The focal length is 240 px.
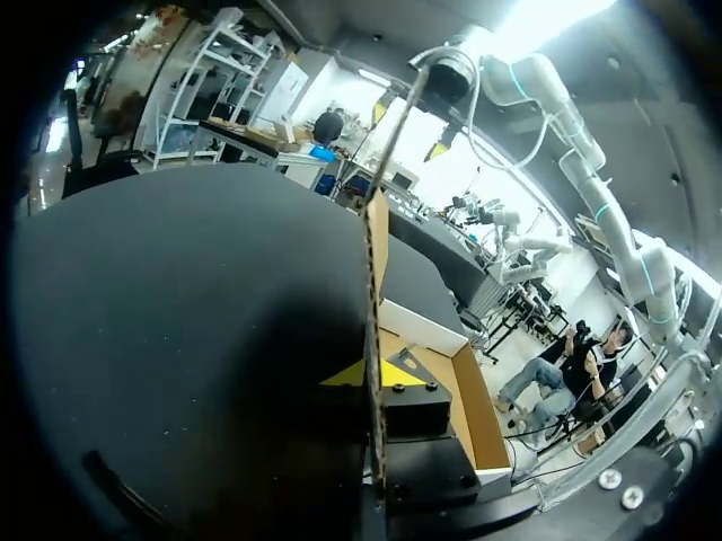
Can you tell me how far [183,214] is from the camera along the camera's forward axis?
0.25 m

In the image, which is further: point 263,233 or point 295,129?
point 295,129

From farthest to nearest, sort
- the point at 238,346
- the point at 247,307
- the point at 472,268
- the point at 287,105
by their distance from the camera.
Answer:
the point at 287,105 > the point at 472,268 > the point at 247,307 > the point at 238,346

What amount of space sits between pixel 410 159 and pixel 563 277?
13.737 feet

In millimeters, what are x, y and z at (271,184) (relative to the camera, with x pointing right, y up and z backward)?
(-258, 244, -542)

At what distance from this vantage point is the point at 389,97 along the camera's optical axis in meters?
0.28

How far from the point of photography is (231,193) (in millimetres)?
384

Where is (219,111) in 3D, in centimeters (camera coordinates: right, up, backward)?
(-190.0, 210.3, -194.8)

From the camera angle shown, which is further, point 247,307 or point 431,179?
point 431,179

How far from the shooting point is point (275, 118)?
10.106ft

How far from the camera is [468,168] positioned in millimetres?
4044

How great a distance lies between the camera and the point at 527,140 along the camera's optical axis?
10.691 ft

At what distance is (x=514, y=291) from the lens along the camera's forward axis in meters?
1.76

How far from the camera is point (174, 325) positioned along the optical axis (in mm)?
142

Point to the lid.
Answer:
[377,242]

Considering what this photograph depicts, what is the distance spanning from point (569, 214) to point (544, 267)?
3.98 meters

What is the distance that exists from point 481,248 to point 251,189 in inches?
152.25

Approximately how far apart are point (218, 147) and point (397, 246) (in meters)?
3.27
